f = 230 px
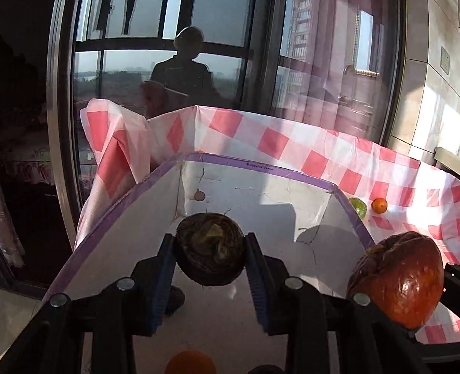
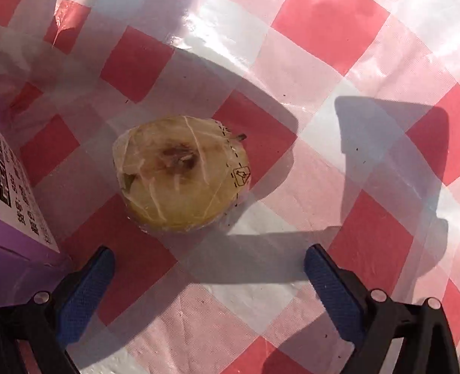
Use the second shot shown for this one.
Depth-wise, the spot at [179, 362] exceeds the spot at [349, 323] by 0.023m.
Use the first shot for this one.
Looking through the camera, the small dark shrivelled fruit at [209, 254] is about 0.106m away.
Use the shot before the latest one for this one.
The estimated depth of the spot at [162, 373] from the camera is 0.163m.
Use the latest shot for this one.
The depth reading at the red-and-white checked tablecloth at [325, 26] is 0.102m.
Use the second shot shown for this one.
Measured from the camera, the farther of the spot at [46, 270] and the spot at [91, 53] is the spot at [91, 53].
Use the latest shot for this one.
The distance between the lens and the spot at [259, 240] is 0.122m.
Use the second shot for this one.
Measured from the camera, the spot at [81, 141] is 0.147m away.
